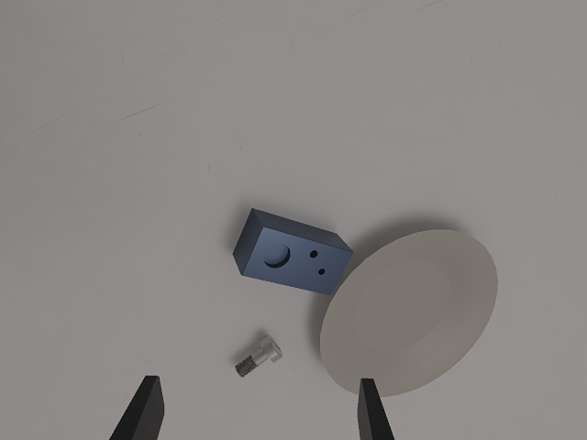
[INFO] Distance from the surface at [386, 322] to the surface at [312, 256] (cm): 13.4 centimetres
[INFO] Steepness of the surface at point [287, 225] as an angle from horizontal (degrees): 90°
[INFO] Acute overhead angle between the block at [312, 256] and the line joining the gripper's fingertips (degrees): 24°
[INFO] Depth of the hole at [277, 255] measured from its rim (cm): 0.6 centimetres
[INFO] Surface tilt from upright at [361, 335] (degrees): 89°
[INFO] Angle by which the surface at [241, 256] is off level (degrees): 90°
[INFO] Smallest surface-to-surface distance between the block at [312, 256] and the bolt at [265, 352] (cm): 6.0 centimetres
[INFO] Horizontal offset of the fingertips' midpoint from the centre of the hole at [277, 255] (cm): 7.3 centimetres
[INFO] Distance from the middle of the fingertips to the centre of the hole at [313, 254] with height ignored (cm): 9.7 centimetres
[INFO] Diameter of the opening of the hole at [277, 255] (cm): 2.0 centimetres
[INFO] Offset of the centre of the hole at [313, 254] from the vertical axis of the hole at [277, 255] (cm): 2.8 centimetres
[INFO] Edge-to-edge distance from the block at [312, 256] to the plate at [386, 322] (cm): 1.1 centimetres
